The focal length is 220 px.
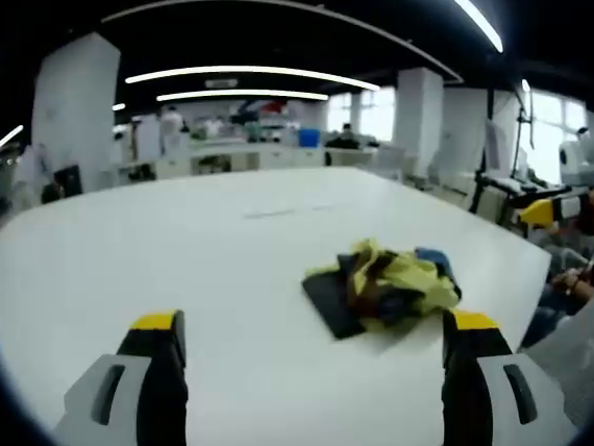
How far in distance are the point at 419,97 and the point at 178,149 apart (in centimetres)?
423.8

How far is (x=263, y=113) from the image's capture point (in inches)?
225.34

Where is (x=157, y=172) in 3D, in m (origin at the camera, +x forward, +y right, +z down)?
(1.913, -1.440, -0.508)

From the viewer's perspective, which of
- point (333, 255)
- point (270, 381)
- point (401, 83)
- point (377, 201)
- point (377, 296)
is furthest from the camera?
point (401, 83)

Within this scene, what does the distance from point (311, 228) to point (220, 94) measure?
254.83 inches

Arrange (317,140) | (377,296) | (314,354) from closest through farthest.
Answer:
(314,354) < (377,296) < (317,140)

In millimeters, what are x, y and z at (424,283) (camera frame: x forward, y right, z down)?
(220, 147, 72)

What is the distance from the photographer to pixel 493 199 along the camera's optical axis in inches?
54.38

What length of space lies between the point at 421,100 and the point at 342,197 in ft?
13.619

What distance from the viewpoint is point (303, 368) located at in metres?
0.188

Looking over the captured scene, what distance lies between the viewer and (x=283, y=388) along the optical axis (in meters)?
0.165

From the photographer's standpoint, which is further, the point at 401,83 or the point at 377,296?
the point at 401,83

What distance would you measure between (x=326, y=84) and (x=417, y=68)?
124.54 inches

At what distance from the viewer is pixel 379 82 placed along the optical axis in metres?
4.667

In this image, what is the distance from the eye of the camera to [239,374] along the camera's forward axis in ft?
0.580

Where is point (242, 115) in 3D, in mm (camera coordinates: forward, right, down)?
(5586, -1579, -3014)

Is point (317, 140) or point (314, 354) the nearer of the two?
point (314, 354)

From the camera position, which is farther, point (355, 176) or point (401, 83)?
point (401, 83)

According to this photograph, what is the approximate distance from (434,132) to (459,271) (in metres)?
4.513

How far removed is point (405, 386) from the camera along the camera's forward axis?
15.4 cm

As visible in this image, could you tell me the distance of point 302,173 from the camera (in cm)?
108.7

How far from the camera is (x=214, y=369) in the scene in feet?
0.584

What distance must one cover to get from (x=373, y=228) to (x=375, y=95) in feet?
19.216
